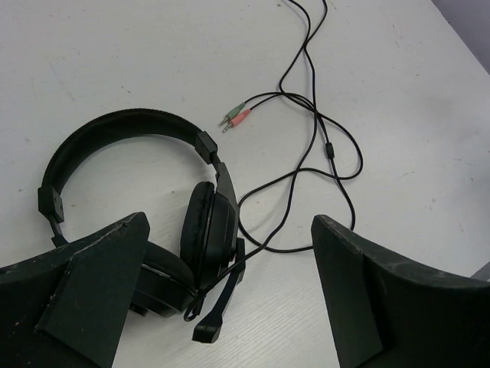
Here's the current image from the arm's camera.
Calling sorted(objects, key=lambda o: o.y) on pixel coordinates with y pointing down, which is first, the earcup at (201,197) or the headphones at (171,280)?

The earcup.

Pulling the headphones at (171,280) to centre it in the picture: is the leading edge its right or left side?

Right.

